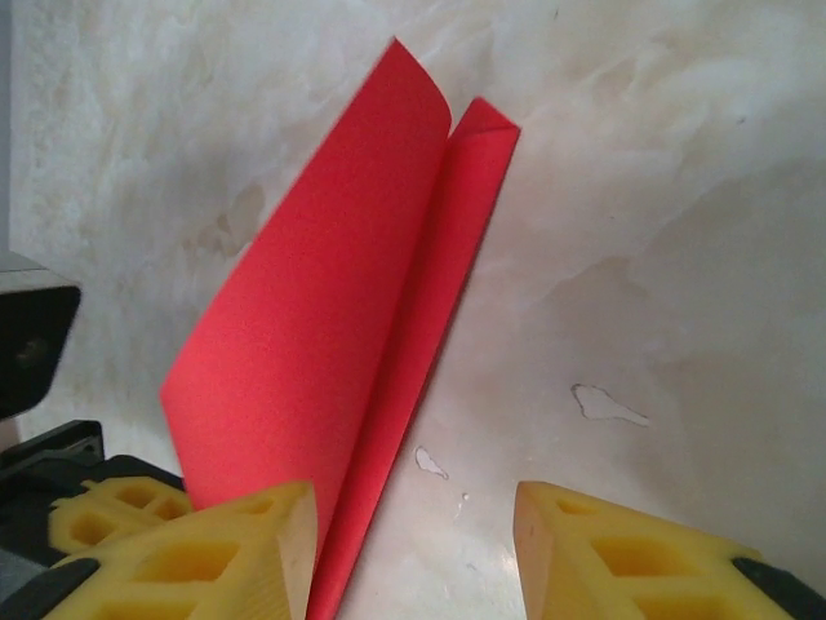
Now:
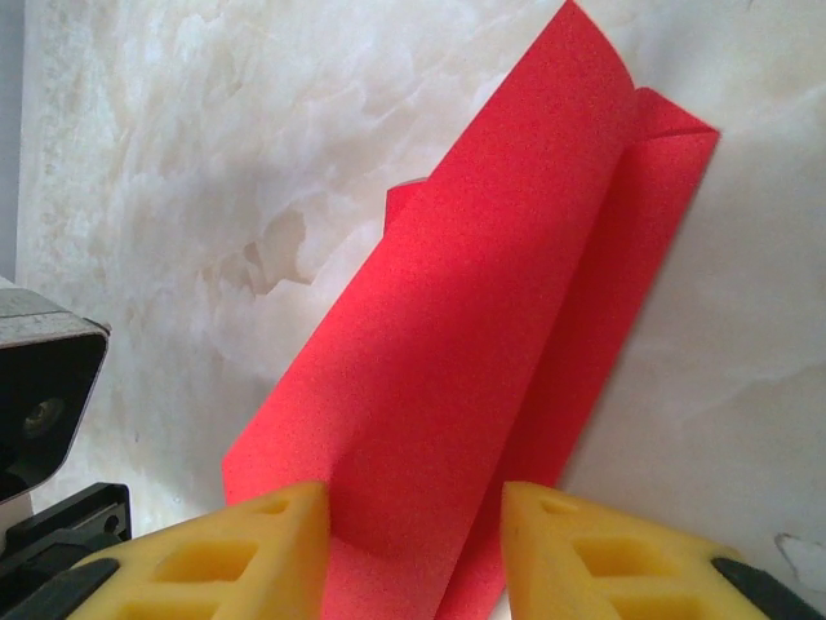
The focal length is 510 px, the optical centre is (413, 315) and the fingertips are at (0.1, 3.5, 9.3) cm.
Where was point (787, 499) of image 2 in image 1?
[578, 359]
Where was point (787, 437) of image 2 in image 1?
[579, 316]
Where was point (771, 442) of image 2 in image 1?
[570, 321]
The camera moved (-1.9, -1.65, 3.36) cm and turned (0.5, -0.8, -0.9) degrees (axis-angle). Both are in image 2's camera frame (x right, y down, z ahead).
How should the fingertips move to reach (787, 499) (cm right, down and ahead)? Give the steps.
Same point in image 1: (578, 359)
Lens distortion: small
With the camera's turn undone = (578, 359) rotated by (-0.5, 0.8, 0.9) degrees = (585, 366)
Shift in x = 585 - 787 = -202 px
Pixels from centre = 585 - 413 = 172 px
Depth = (focal length · move right - pixels from centre · move ahead) / shift = (510 · (-1.9) - 172 · 3.36) / (-202) = (-969 - 577.92) / (-202) = -1546.92 / (-202) = 7.7 cm
Right of the camera = (x - centre x) · depth / focal length = (787 - 413) · 7.7 / 510 = 5.6 cm
Down from the camera = (y - centre y) · depth / focal length = (499 - 315) · 7.7 / 510 = 2.8 cm
From the fingertips = (right, down, depth) - fingertips = (5.6, 2.8, 7.7) - (0.1, 3.5, 9.3) = (5.5, -0.7, -1.6) cm
Between the fingers? no
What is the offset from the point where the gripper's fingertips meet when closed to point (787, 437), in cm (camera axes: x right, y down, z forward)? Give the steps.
Same point in image 1: (579, 316)
Lens distortion: small
With the camera's turn undone = (579, 316) rotated by (-0.5, 0.8, 0.9) degrees = (587, 323)
Shift in x = 587 - 787 = -200 px
Pixels from centre = 587 - 413 = 174 px
Depth = (focal length · move right - pixels from centre · move ahead) / shift = (510 · (-1.9) - 174 · 3.36) / (-200) = (-969 - 584.64) / (-200) = -1553.64 / (-200) = 7.8 cm
Right of the camera = (x - centre x) · depth / focal length = (787 - 413) · 7.8 / 510 = 5.7 cm
Down from the camera = (y - centre y) · depth / focal length = (437 - 315) · 7.8 / 510 = 1.9 cm
From the fingertips = (right, down, depth) - fingertips = (5.7, 1.9, 7.8) - (0.1, 3.5, 9.3) = (5.6, -1.6, -1.5) cm
Between the fingers? no
